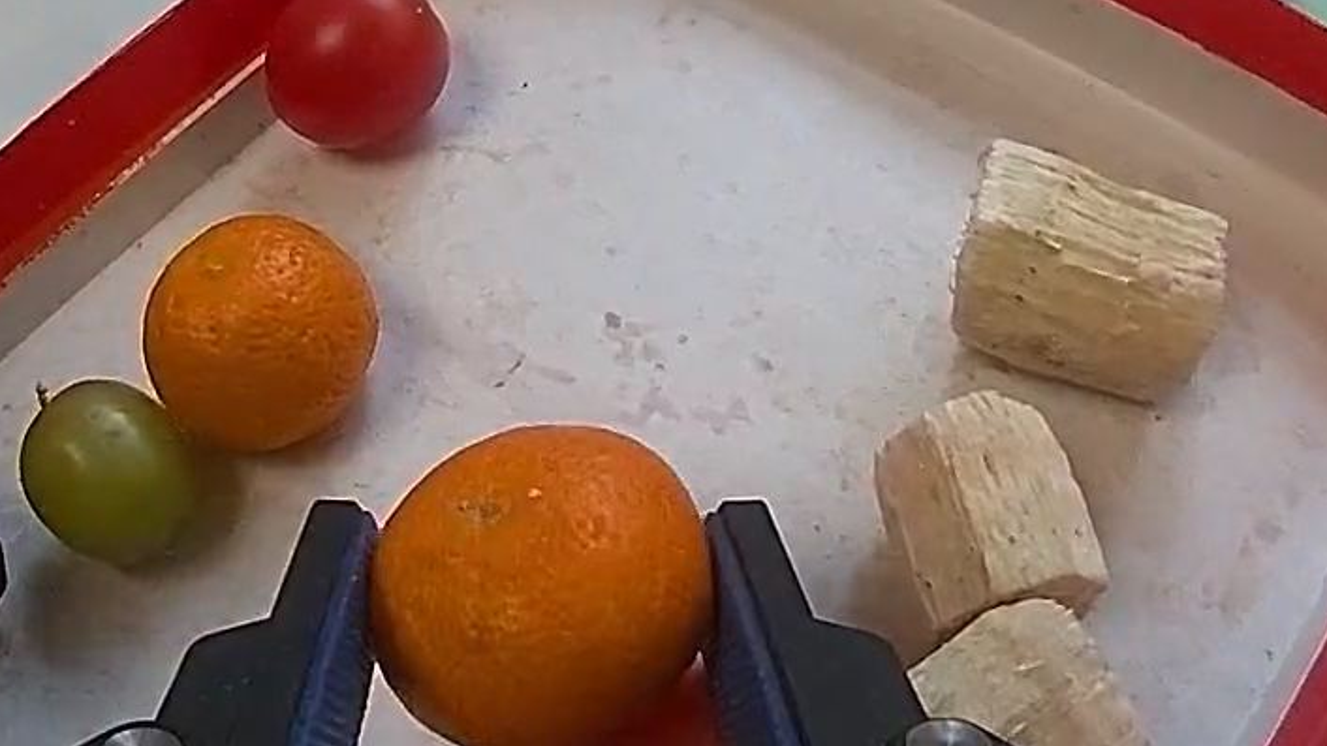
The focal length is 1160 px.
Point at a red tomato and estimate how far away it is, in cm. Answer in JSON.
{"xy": [356, 51], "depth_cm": 19.2}
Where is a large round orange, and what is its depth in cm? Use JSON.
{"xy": [544, 592], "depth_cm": 9.9}
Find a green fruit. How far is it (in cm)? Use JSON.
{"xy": [104, 466], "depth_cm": 15.5}
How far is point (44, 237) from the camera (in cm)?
19.6
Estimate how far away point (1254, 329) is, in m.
0.150
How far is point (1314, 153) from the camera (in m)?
0.155
